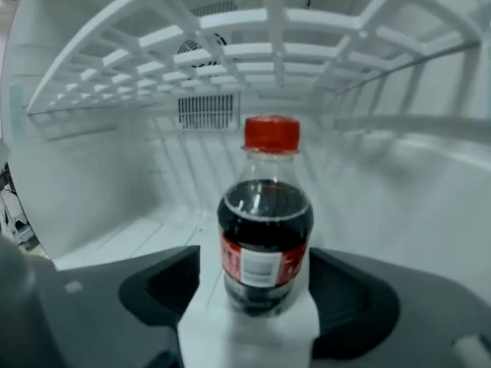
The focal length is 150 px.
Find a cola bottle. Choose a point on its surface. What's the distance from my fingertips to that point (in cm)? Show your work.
Where the fingertips would meet: at (243, 248), depth ≈ 10.7 cm
Cola bottle: at (266, 227), depth ≈ 6.8 cm
Forward = object depth − fingertip depth = 6.8 − 10.7 = -3.9 cm
Right of the fingertips ≈ 1.3 cm
Down from the fingertips ≈ -3.0 cm
Distance = √(forward² + right² + down²) = √((-3.9)² + 1.3² + (-3.0)²) = 5.1 cm
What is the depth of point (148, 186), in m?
0.258
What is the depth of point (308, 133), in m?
0.179
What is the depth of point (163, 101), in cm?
20.0
